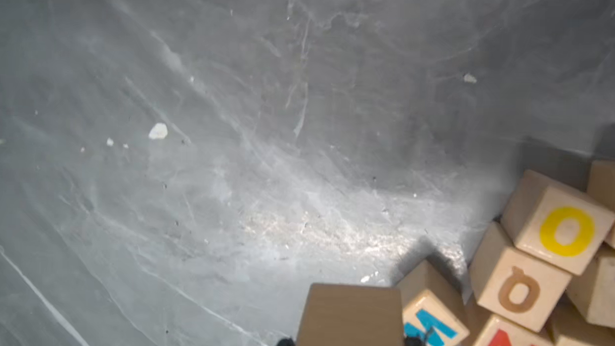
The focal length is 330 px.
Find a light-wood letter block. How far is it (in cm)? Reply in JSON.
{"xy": [555, 220], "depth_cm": 13.9}
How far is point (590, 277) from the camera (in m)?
0.144
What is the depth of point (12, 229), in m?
0.240
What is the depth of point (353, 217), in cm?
18.6
